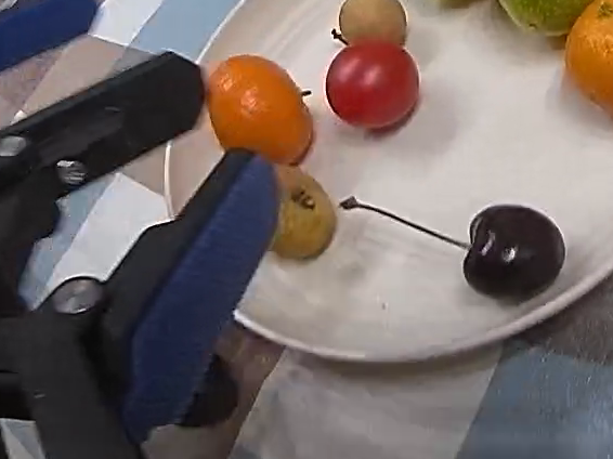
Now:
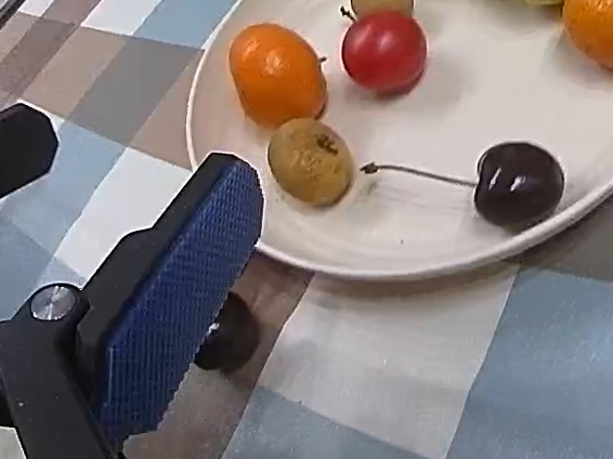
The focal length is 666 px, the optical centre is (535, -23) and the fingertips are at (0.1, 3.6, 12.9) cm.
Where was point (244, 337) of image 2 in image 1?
[224, 395]
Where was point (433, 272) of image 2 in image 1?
[412, 359]
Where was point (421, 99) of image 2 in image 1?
[413, 138]
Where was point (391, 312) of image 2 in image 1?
[372, 386]
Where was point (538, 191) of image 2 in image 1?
[535, 262]
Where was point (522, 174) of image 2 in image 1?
[518, 244]
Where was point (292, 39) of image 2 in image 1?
[273, 74]
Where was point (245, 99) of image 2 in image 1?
[222, 138]
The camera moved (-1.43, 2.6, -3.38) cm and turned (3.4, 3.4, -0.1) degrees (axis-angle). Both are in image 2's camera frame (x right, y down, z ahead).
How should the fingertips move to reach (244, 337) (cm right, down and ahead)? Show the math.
Same point in image 1: (224, 395)
Lens distortion: too large to triangulate
Depth ≈ 19.2 cm
Right of the camera ≈ -10.2 cm
Down from the camera ≈ 12.6 cm
Offset = (right, down, depth) − fingertips = (-10.2, 12.6, 19.2) − (0.1, 3.6, 12.9) = (-10.3, 9.0, 6.3) cm
Between the fingers? no
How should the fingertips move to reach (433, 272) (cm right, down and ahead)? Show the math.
Same point in image 1: (412, 359)
Lens distortion: too large to triangulate
Depth ≈ 18.5 cm
Right of the camera ≈ -3.1 cm
Down from the camera ≈ 8.9 cm
Offset = (right, down, depth) − fingertips = (-3.1, 8.9, 18.5) − (0.1, 3.6, 12.9) = (-3.2, 5.3, 5.6) cm
Between the fingers? no
